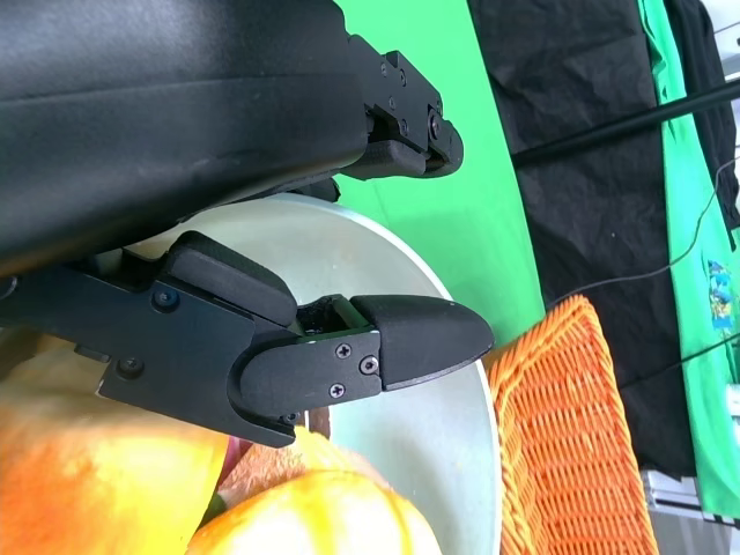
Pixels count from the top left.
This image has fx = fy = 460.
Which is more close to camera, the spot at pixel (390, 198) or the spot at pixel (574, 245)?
The spot at pixel (390, 198)

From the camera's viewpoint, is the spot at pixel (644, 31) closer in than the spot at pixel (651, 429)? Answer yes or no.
Yes

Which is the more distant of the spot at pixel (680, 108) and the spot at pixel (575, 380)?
The spot at pixel (680, 108)

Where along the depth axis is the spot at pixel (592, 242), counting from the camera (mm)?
Around 766mm

